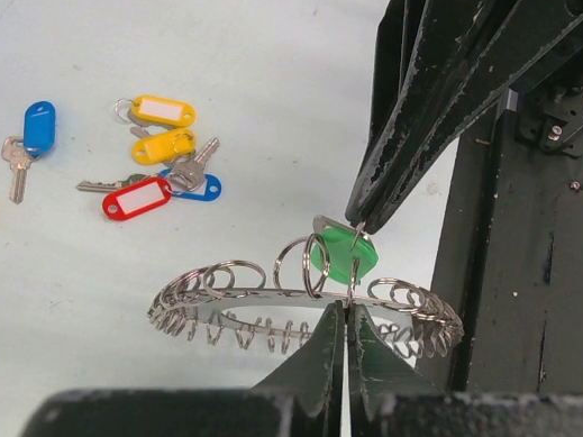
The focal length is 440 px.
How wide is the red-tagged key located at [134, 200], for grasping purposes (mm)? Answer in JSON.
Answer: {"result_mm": 20}
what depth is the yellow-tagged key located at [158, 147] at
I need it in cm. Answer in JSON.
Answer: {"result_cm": 33.6}
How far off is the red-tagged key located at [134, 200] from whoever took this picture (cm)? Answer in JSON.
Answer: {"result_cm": 31.7}
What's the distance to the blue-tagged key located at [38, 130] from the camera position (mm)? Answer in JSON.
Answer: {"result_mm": 316}
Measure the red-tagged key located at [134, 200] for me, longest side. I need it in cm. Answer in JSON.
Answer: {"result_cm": 4.8}
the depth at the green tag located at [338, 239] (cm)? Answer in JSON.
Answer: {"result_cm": 15.6}
